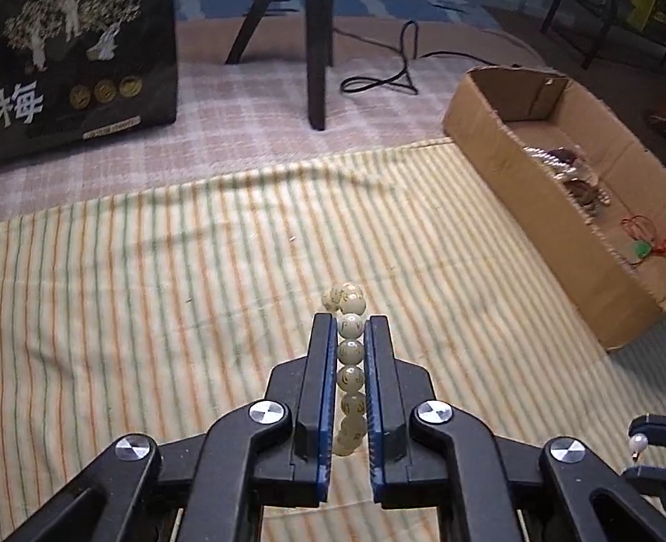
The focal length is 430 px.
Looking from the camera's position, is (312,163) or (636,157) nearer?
(312,163)

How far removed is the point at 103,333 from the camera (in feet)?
0.690

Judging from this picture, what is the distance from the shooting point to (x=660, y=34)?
5.078 feet

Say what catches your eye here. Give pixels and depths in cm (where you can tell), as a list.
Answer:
- striped cloth (65, 323): 20.6 cm
- pearl (636, 446): 14.2 cm
- black printed bag (30, 63): 21.6 cm
- cardboard box (493, 147): 31.3 cm
- pale bead bracelet (349, 372)
- tripod (314, 7): 29.7 cm

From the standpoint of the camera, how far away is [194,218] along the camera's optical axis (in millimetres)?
264

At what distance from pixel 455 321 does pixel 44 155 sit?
320 millimetres

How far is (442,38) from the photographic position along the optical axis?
515mm

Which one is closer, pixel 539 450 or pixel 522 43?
pixel 539 450

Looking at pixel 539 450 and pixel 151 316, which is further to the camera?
pixel 151 316

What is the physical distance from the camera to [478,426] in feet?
0.253

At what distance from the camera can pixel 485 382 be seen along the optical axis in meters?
0.239

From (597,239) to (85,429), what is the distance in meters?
0.315

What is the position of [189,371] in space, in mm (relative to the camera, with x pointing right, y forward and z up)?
(-74, 212, -53)

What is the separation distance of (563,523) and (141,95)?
0.332 metres

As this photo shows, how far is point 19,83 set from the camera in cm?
21.9

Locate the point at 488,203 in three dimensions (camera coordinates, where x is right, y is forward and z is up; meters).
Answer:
(0.125, 0.327, 0.052)

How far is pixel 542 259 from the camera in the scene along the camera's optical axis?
30.5 centimetres

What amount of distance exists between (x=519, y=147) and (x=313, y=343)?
0.248 meters
